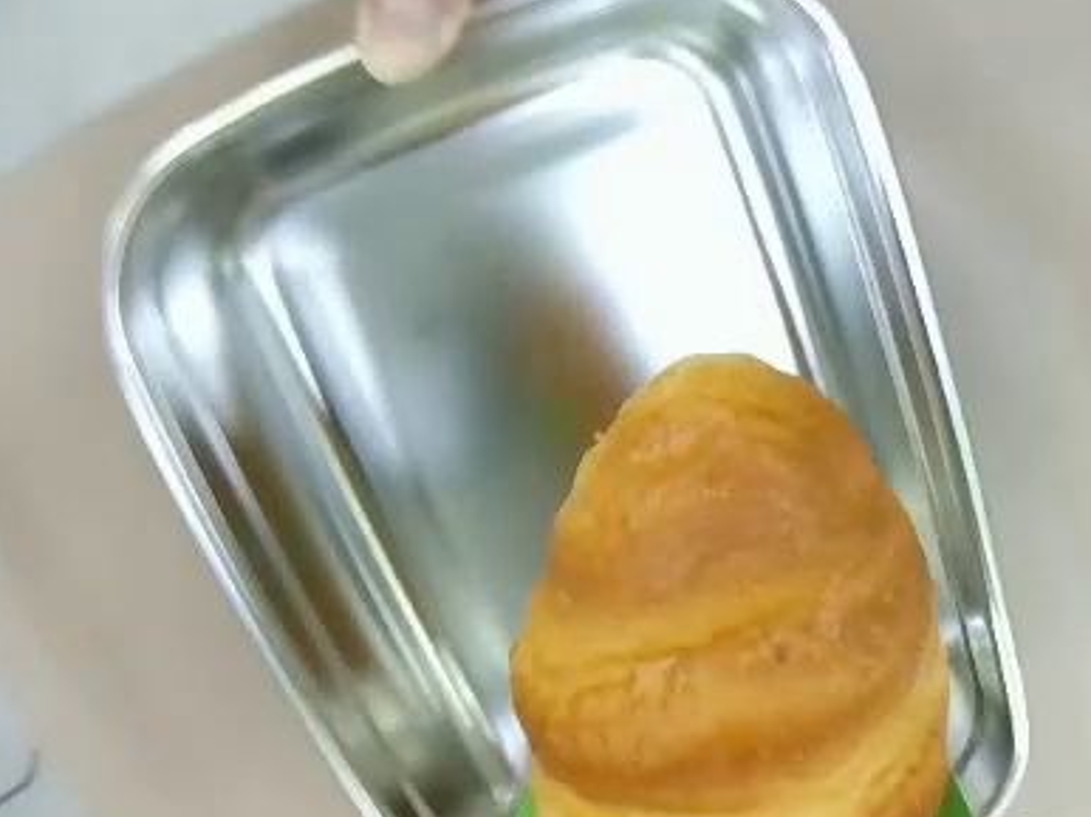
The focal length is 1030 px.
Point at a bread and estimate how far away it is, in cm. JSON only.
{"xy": [730, 716], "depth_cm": 9.7}
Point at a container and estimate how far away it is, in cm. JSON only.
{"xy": [303, 236], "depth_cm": 19.4}
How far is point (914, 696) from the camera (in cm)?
10.4
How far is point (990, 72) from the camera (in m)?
0.202
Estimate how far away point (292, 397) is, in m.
0.203
